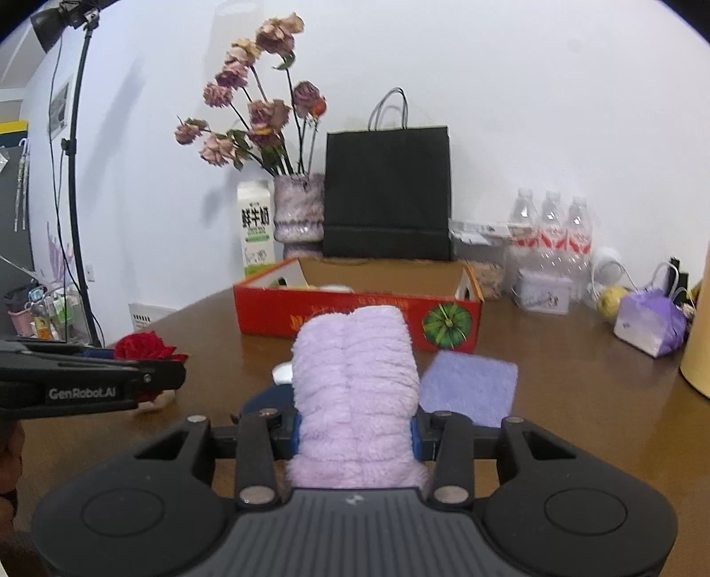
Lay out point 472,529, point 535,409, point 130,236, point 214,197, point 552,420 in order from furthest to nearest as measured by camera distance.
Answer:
point 130,236, point 214,197, point 535,409, point 552,420, point 472,529

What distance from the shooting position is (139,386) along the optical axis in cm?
12.5

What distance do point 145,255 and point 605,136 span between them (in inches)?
56.18

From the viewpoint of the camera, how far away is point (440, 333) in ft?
1.25

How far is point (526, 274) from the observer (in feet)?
1.76

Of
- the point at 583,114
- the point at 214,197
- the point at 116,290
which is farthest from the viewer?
the point at 116,290

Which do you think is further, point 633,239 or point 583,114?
point 633,239

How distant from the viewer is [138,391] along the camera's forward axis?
125 millimetres

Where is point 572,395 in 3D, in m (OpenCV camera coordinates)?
(0.227, 0.079, 0.287)

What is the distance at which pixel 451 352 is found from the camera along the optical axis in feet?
1.24

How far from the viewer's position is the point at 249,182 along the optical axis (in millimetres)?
649

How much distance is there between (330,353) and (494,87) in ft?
2.33

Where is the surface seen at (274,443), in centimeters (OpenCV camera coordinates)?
(-2.5, 3.7, 9.2)

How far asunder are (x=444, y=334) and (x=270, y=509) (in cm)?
35.0

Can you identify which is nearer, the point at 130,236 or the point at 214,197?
the point at 214,197

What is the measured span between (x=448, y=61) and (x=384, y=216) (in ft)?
1.31

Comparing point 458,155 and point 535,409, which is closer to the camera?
point 535,409

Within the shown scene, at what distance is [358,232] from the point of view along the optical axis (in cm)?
62.7

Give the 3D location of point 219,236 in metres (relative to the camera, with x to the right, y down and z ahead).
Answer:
(-0.398, -0.244, 0.882)

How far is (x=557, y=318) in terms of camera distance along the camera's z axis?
1.623 ft

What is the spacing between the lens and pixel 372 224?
614 millimetres

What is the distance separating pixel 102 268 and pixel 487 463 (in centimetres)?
160.4

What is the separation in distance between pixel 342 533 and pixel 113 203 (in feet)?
4.79
